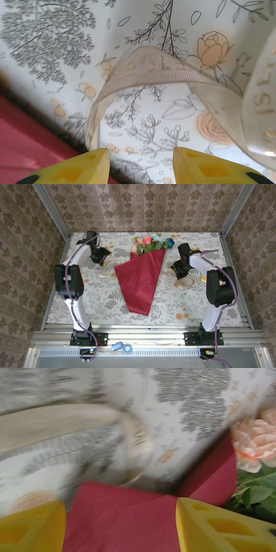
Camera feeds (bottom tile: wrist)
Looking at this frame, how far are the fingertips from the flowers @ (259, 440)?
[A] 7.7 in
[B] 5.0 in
A
